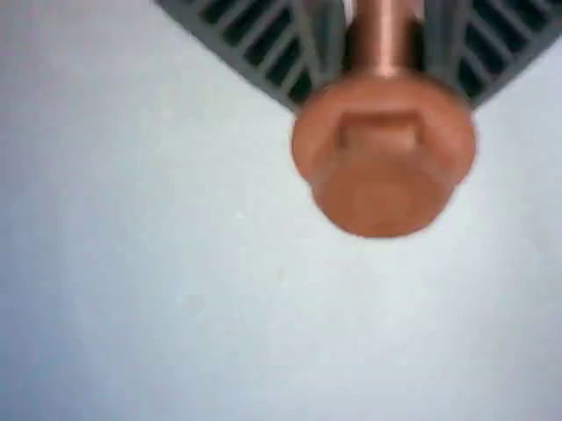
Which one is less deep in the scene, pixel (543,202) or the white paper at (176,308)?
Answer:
pixel (543,202)
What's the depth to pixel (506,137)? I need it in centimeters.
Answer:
roughly 15.2cm
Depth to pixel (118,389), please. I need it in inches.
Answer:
roughly 9.2in
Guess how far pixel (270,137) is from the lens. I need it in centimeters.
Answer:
roughly 15.1cm
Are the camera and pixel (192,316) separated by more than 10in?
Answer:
no
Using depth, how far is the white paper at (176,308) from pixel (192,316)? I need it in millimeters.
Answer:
roughly 10mm
